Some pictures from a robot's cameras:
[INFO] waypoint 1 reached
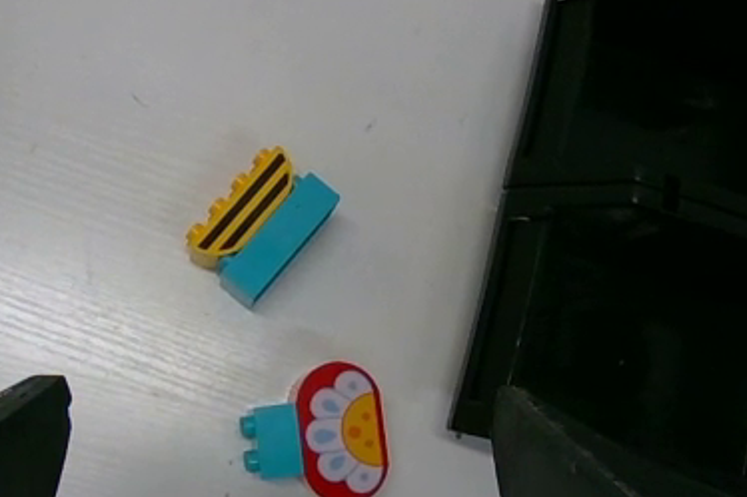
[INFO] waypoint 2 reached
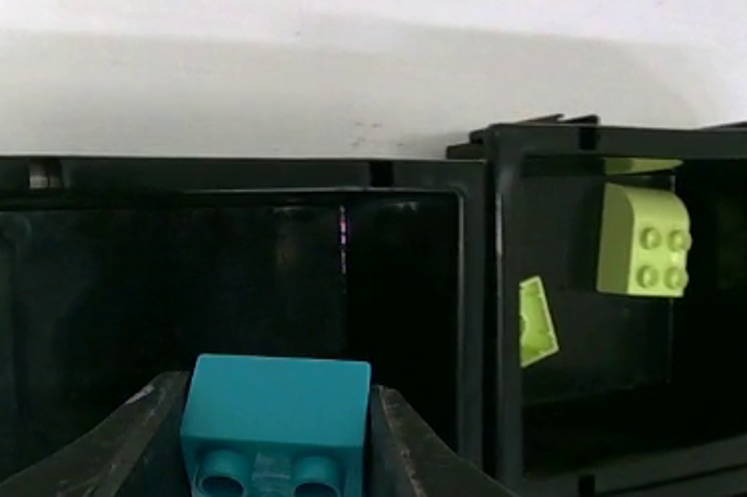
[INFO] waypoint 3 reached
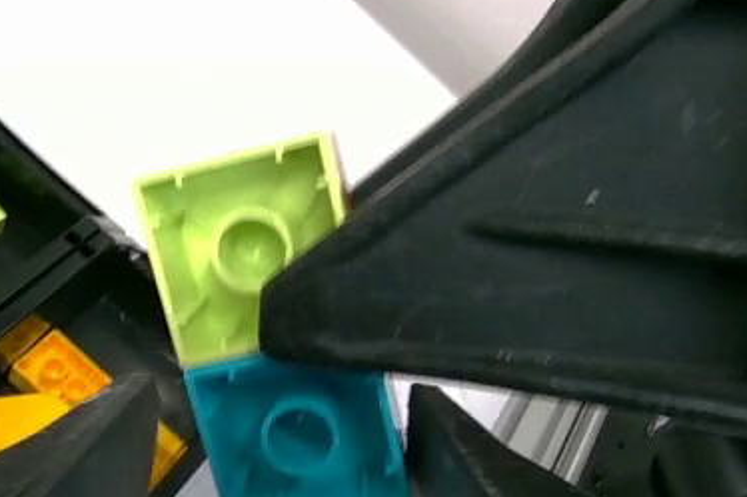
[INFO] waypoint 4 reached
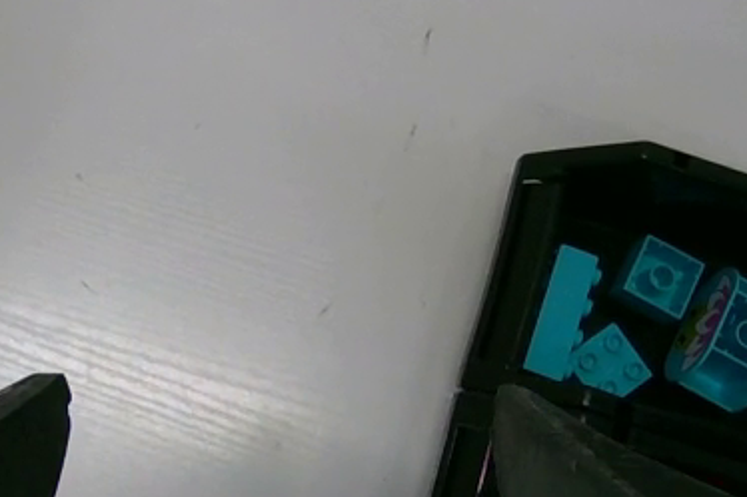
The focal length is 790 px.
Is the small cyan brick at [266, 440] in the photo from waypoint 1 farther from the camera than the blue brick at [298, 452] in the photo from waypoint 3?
yep
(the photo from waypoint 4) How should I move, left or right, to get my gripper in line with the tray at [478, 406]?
right
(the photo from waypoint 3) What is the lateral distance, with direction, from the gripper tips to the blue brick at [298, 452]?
0.005 meters to the right
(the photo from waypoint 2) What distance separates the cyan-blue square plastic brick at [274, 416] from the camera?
about 0.132 meters
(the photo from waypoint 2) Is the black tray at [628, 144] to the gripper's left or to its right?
right
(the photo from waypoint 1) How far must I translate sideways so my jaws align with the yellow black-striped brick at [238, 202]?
0.027 meters to the left
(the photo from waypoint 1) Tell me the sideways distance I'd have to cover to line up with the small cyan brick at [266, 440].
0.013 meters to the left
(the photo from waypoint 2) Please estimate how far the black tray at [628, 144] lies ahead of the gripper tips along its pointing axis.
about 0.119 meters
